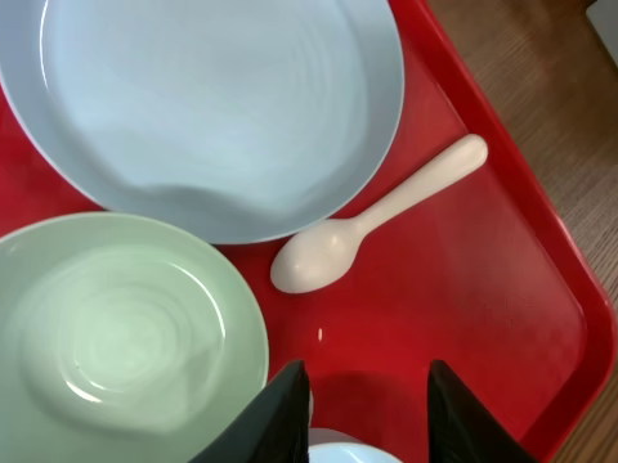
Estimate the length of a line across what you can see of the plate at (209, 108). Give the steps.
Real span ≈ 17.3 cm
Opposite edges: (19, 121), (398, 121)
Span in the image = 398 - 19 = 379 px
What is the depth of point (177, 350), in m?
0.205
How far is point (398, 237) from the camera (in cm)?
25.3
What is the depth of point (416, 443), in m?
0.254
